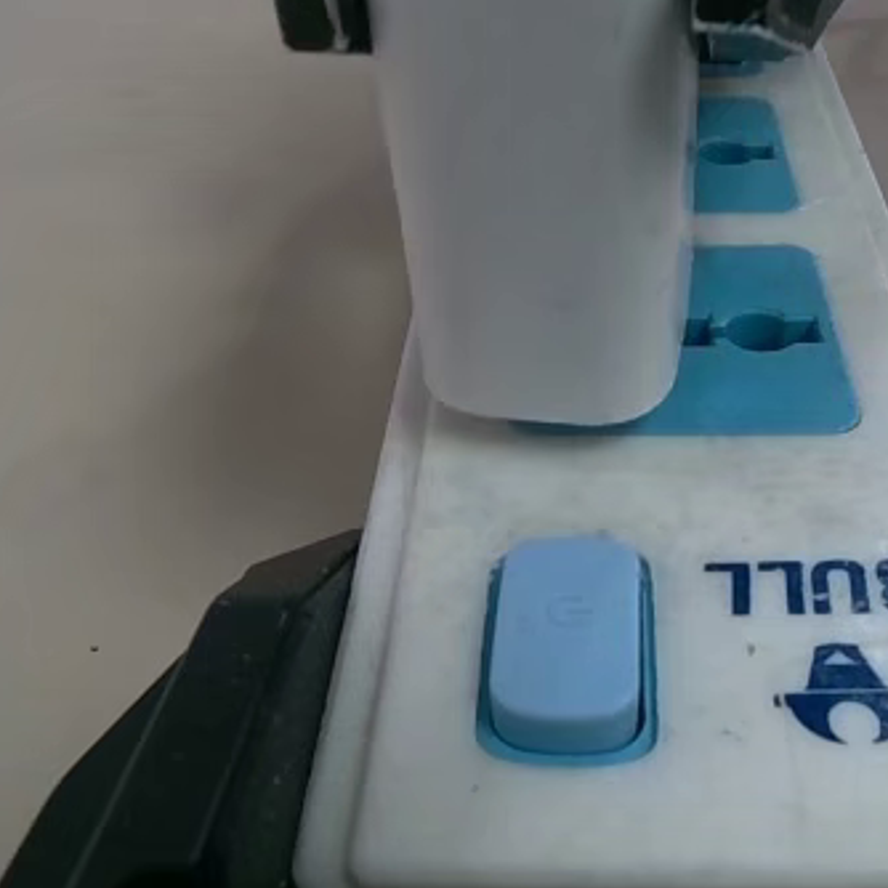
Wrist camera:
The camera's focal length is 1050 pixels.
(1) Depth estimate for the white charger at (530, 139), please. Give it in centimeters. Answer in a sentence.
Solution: The white charger at (530, 139) sits 7.6 centimeters from the camera.
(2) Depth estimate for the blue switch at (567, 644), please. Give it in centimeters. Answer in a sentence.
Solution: The blue switch at (567, 644) sits 7.8 centimeters from the camera.
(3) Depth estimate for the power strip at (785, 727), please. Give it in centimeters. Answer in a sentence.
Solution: The power strip at (785, 727) sits 7.7 centimeters from the camera.
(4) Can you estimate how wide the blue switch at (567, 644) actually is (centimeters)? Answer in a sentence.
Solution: The blue switch at (567, 644) is approximately 1.2 centimeters in width.
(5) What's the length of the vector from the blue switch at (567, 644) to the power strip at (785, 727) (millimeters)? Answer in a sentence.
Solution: In the real scene, the blue switch at (567, 644) and the power strip at (785, 727) are separated by 17 millimeters, point to point.
